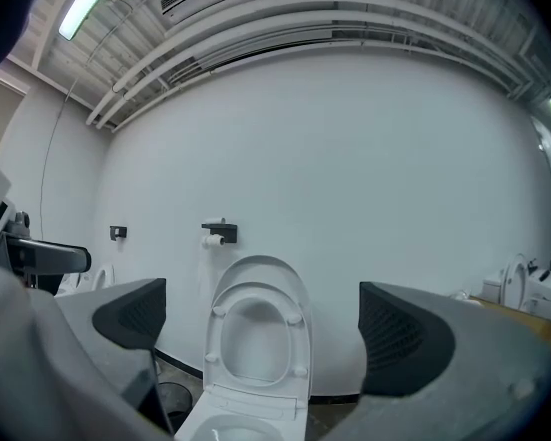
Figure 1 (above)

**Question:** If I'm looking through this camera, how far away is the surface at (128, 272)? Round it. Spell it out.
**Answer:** Ninety-two centimetres.

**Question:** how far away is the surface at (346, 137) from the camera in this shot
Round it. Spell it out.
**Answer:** Seventy-five centimetres.

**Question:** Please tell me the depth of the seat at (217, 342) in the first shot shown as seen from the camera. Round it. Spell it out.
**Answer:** Forty-two centimetres.

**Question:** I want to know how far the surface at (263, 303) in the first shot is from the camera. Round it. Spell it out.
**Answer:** Fifty centimetres.

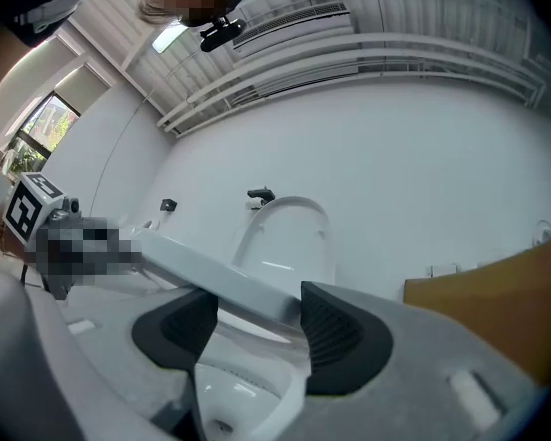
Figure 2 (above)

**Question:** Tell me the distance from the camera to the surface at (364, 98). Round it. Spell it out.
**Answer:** One hundred nine centimetres.

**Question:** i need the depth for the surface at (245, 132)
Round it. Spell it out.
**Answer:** One hundred forty-seven centimetres.

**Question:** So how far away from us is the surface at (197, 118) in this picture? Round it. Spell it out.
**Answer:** Two hundred ten centimetres.

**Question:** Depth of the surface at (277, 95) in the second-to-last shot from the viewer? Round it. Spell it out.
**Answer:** Eighty-six centimetres.

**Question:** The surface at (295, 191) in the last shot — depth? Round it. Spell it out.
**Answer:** Ninety-six centimetres.

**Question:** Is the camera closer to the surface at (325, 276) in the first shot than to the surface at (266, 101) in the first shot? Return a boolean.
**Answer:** True

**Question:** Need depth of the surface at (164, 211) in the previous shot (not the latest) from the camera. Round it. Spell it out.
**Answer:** Ninety centimetres.

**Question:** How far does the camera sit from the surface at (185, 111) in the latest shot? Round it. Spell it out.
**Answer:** One hundred seventy-eight centimetres.

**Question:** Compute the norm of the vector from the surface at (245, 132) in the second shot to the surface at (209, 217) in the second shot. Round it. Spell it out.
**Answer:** One hundred two centimetres.

